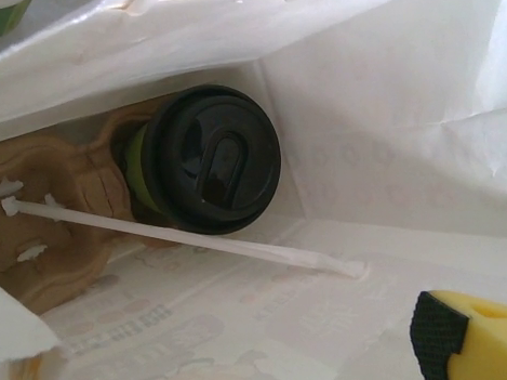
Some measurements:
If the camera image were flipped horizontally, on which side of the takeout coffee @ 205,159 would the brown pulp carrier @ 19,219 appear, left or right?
Right.

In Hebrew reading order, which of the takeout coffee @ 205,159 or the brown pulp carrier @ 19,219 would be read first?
The takeout coffee.

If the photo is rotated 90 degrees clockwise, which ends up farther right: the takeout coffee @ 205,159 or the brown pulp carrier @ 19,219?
The takeout coffee.

